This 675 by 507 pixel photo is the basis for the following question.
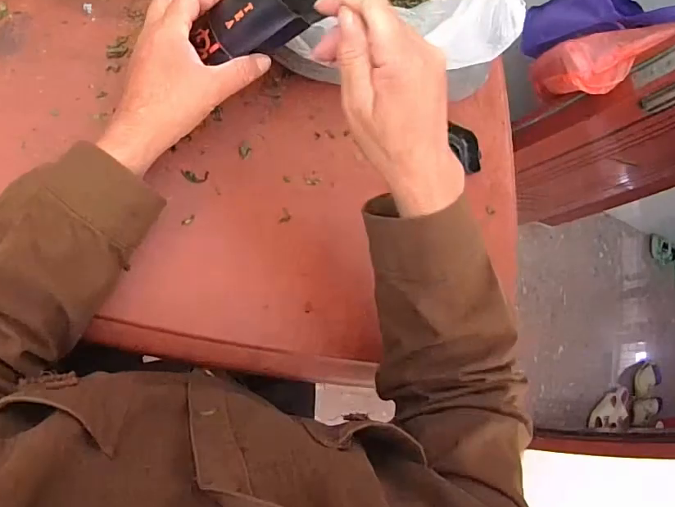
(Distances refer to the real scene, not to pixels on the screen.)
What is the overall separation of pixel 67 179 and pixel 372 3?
231 millimetres

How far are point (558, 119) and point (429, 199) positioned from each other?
588 mm

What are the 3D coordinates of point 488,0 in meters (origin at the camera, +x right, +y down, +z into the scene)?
(0.162, -0.233, 0.435)

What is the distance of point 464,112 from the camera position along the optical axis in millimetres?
607

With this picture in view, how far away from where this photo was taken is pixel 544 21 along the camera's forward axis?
814 millimetres

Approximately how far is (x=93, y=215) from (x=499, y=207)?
18.71 inches

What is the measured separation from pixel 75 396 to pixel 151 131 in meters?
0.179

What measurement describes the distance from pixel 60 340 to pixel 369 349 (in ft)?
0.926

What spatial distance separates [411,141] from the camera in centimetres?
30.1

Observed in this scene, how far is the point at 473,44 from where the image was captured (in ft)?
1.446

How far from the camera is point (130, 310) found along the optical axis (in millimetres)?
387

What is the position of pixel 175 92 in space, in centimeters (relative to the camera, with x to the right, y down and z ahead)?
(-10.7, -10.8, 31.2)

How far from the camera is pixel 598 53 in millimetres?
673

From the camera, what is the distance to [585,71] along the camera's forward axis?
680 mm

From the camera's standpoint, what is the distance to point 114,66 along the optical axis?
38.6 centimetres

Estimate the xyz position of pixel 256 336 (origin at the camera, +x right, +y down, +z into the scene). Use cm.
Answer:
(-6.8, 7.2, 43.3)

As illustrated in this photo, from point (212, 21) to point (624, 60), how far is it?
658 mm

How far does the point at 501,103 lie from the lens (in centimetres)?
66.7
